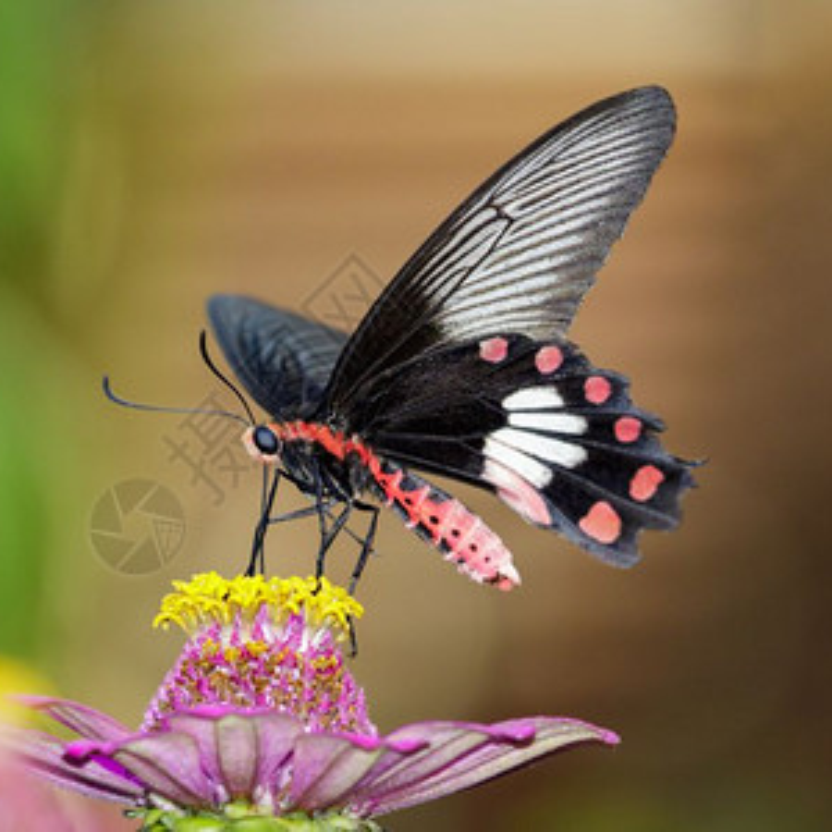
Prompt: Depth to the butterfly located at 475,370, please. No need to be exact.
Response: Its depth is about 11 in.

